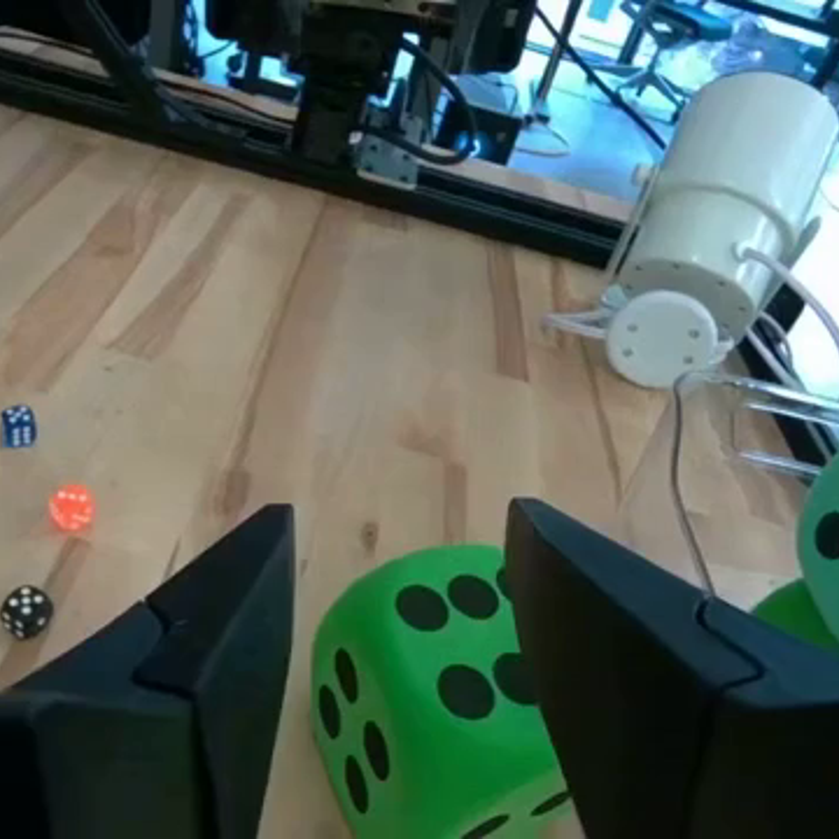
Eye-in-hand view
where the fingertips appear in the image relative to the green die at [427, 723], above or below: Above.
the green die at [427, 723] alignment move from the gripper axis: 1cm to the right, 10cm down.
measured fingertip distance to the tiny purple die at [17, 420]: 29cm.
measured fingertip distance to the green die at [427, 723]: 12cm.
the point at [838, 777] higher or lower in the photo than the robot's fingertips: Lower.
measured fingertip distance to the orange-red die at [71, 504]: 25cm.
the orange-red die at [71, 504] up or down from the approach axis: Down.
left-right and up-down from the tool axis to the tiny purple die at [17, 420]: 16cm to the left, 7cm down.
